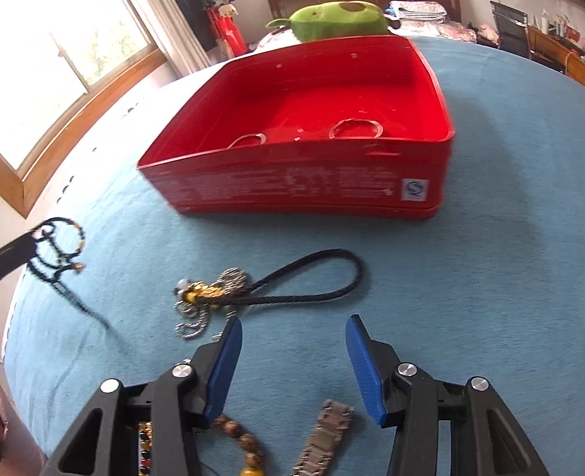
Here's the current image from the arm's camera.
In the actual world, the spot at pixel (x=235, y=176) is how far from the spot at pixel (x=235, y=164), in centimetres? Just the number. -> 1.3
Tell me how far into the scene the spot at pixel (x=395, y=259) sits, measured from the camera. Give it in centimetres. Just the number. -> 15.4
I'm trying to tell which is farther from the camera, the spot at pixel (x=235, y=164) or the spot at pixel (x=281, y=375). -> spot at pixel (x=235, y=164)
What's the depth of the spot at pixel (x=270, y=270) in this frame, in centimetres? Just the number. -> 17.6
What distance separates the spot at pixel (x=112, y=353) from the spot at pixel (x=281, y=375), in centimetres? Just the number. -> 16.5
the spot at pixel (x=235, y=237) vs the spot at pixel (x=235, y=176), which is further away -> spot at pixel (x=235, y=237)
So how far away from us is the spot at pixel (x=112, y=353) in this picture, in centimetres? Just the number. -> 17.4
